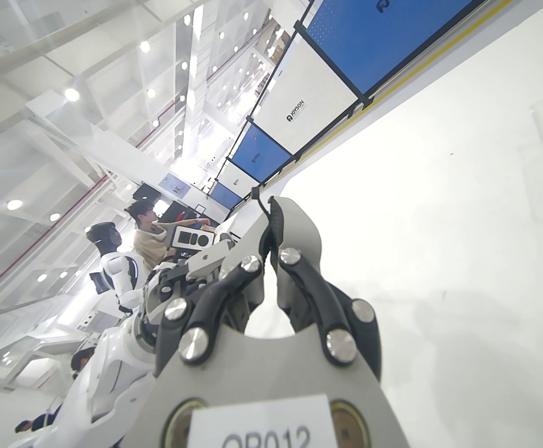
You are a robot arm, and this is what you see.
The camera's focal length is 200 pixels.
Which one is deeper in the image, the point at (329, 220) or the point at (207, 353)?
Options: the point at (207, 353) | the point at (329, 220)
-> the point at (329, 220)
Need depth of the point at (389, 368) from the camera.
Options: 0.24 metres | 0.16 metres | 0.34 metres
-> 0.16 metres
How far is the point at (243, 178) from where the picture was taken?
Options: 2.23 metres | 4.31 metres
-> 4.31 metres
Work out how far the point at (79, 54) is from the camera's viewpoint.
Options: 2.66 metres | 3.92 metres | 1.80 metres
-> 3.92 metres
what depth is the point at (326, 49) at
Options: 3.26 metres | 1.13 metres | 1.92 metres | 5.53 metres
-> 1.92 metres
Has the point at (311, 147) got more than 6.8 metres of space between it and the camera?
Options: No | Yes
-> No
